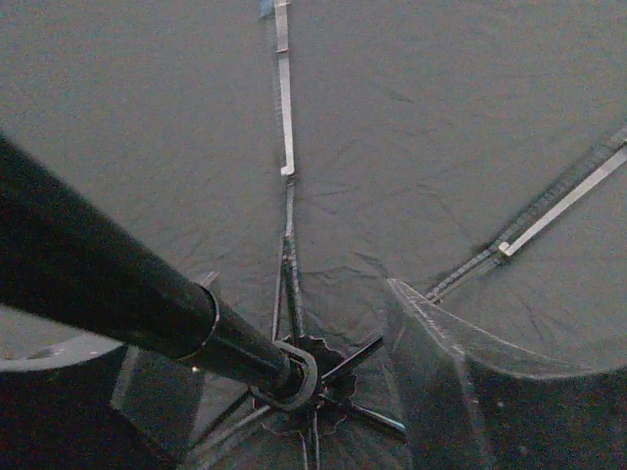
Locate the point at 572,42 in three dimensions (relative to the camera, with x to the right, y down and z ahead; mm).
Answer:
(191, -147, 282)

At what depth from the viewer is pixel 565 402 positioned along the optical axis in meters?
0.046

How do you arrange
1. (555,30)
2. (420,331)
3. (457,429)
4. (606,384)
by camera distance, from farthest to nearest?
(555,30), (420,331), (457,429), (606,384)

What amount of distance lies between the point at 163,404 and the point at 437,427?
6.7 centimetres

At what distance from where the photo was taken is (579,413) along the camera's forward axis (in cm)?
4.5

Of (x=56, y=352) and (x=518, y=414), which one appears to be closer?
(x=518, y=414)

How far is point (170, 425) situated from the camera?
0.102 meters

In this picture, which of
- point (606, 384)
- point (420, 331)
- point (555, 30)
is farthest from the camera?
point (555, 30)

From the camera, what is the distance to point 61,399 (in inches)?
2.31

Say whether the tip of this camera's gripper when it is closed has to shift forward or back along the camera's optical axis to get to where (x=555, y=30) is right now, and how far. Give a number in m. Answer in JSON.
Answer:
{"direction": "forward", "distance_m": 0.136}

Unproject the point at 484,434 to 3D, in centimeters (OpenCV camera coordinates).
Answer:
(2.8, 3.2, 6.3)

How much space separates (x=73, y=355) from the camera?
0.070 metres

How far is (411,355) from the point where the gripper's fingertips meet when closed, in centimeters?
5.5

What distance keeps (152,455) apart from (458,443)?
0.070 m

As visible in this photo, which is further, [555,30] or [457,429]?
[555,30]

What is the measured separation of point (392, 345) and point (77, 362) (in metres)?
0.102

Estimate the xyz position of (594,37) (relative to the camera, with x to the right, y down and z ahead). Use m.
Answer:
(0.202, -0.147, 0.276)

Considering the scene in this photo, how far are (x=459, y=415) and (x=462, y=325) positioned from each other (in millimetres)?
28

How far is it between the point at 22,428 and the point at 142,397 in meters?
0.032

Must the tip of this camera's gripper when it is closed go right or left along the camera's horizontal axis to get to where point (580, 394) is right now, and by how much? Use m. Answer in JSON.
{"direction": "right", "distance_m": 0.037}

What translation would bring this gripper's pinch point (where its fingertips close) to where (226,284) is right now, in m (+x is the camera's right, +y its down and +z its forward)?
(-0.064, 0.016, 0.153)

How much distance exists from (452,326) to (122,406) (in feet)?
0.248

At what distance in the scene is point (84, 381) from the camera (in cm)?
6.5

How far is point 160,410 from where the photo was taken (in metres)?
0.096

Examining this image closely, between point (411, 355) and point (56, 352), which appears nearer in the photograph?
point (56, 352)

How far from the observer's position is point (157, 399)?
0.307ft

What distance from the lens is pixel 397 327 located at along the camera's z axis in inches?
4.99
